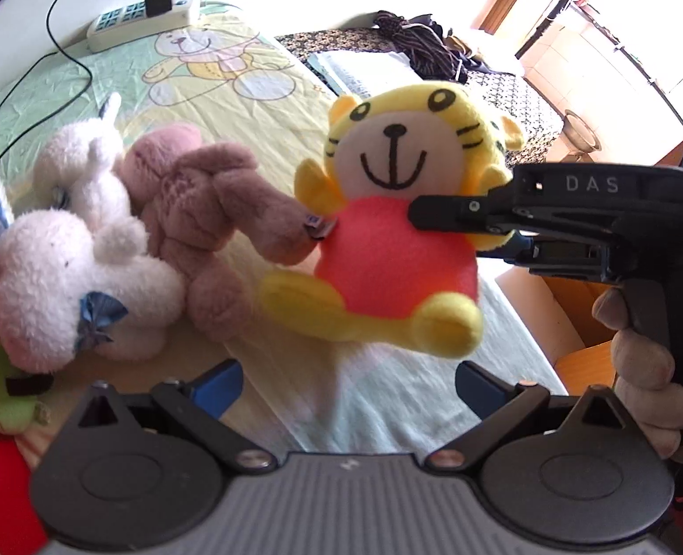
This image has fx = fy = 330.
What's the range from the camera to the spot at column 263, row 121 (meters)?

0.262

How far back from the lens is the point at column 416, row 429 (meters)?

0.192

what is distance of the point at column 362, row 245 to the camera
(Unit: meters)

0.145

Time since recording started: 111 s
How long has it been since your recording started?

111 seconds

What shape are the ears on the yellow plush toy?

The yellow plush toy's ears are rounded.

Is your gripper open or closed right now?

My gripper is open, with its two jaws spread apart.

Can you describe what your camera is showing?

A yellow tiger-like plush with a red body is being held by a black gripper marked DAS, next to pink and white plush toys on a pale printed sheet, with the open jaws of my own gripper in the foreground.

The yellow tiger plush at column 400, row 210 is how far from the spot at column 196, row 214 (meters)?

0.101

